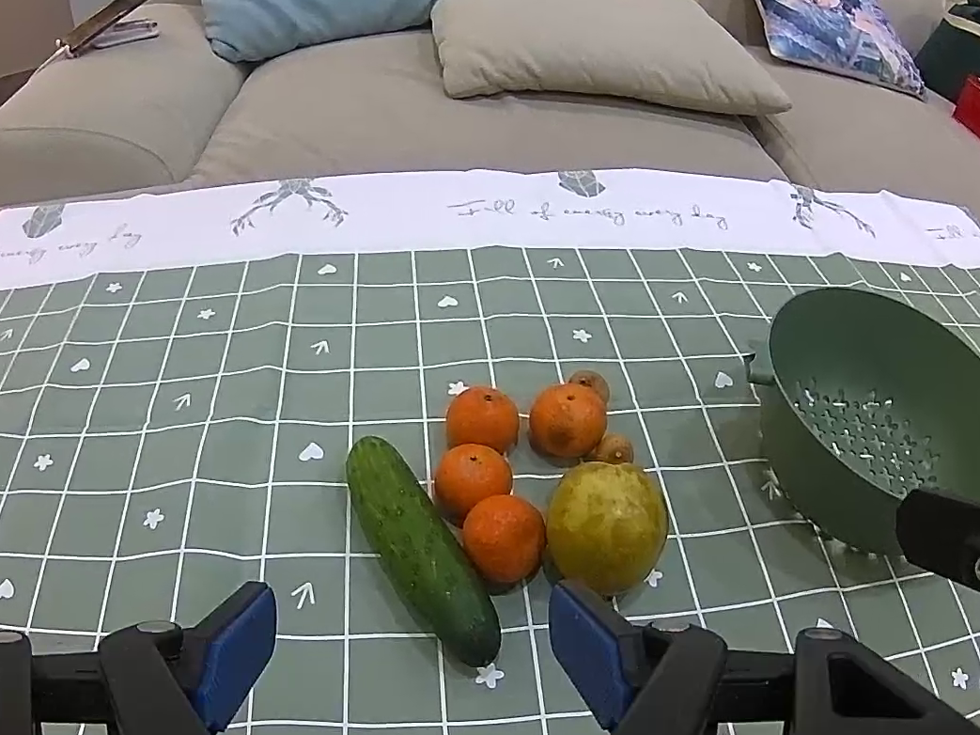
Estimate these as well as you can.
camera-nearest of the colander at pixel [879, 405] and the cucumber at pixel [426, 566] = cucumber
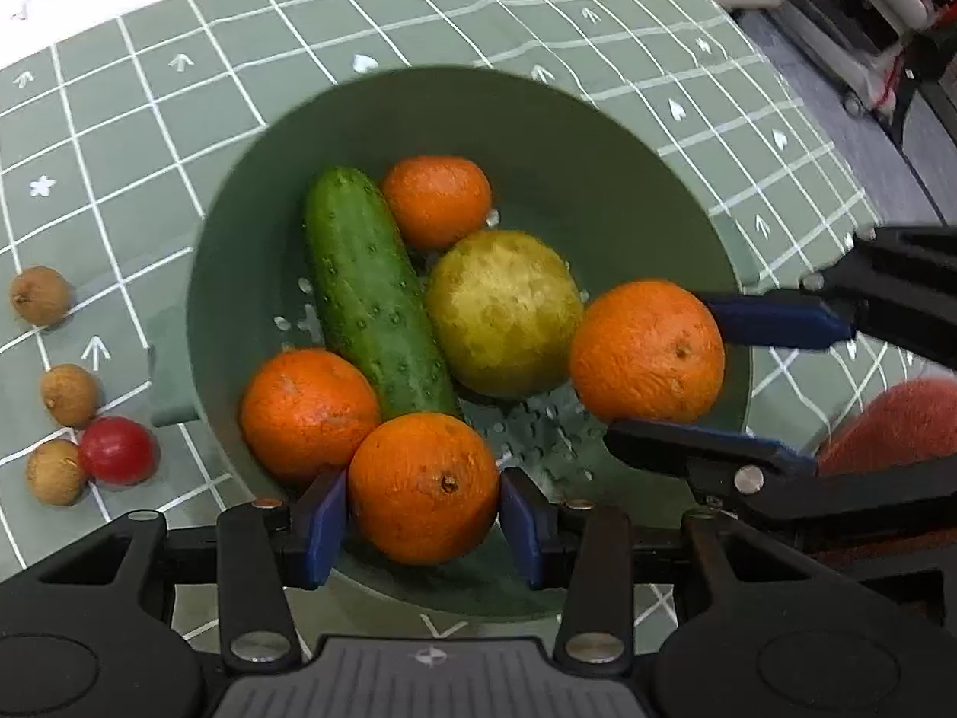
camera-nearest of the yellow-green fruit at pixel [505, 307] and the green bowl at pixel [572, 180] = yellow-green fruit
